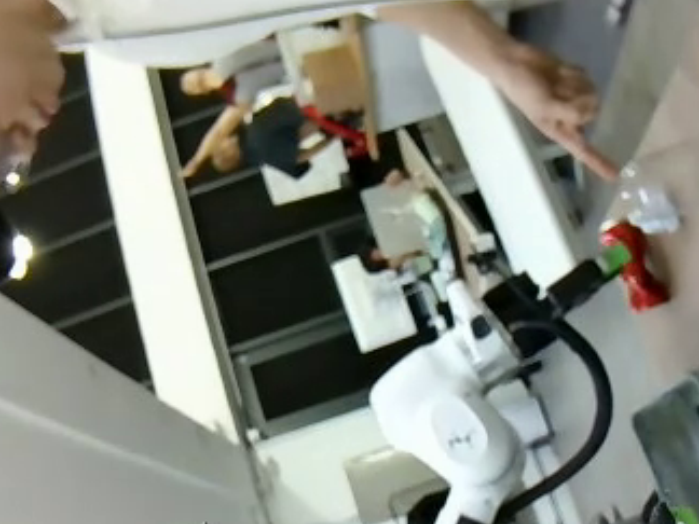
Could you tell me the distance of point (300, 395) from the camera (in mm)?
5557

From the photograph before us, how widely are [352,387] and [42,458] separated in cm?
301.9

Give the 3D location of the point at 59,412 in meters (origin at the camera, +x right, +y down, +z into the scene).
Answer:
(-1.210, 0.604, 3.099)

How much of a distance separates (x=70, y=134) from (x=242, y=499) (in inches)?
110.43

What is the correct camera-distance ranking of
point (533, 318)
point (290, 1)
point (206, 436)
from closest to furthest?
point (290, 1), point (533, 318), point (206, 436)

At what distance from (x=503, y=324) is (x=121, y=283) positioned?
472.4 cm

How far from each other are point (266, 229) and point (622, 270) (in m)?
4.77

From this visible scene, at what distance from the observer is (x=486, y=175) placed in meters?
2.60

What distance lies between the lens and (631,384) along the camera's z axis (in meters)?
3.49

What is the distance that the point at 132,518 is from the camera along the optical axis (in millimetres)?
3395

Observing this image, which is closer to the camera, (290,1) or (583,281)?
(290,1)

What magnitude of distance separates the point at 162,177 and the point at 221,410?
165.5 centimetres

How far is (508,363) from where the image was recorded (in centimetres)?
86.9

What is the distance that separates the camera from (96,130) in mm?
5459

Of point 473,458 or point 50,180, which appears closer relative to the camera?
point 473,458

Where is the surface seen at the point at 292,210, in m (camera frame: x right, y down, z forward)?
(-0.412, -0.374, 5.676)

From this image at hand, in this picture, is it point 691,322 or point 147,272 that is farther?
point 147,272

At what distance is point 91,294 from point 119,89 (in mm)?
1489

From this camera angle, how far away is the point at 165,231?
17.613ft

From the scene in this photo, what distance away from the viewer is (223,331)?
18.178ft

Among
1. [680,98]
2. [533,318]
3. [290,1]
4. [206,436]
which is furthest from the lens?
[206,436]

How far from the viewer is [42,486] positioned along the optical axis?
2.75 metres

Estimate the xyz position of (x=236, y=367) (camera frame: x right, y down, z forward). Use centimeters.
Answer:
(-80.6, 73.7, 553.5)
